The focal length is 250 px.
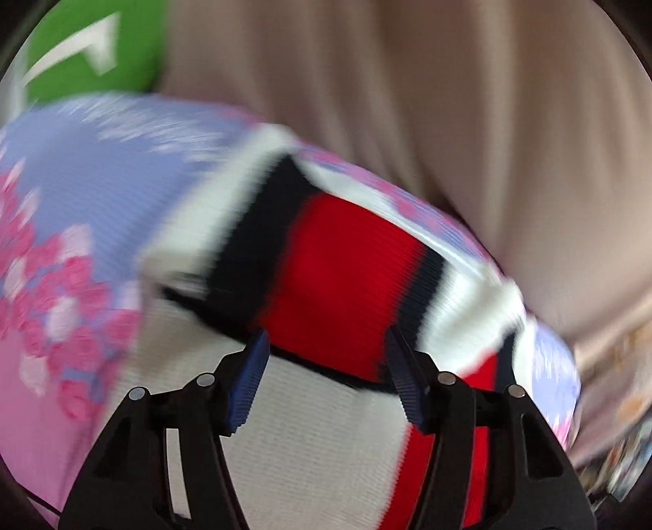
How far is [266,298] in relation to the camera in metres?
0.172

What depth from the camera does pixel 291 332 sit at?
0.559ft

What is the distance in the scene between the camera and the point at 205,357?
143 millimetres

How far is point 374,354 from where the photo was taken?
183 mm

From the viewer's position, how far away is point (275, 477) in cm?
12.5

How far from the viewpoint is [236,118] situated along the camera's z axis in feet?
0.859

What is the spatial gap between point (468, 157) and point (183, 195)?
0.250 m

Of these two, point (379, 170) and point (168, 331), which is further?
point (379, 170)

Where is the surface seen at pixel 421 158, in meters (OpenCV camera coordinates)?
(0.102, -0.115, 0.237)

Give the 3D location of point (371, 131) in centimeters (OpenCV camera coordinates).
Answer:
(4.7, -13.9, 22.9)

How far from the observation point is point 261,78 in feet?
0.692

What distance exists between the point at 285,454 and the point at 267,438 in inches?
0.70

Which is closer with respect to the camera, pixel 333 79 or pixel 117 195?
pixel 117 195

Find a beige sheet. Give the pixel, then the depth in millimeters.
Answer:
(448, 102), 157 millimeters

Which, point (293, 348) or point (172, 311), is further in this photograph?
point (293, 348)

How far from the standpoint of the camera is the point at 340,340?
0.178 m

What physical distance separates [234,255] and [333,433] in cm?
15.0

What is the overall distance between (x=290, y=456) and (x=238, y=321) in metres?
0.103
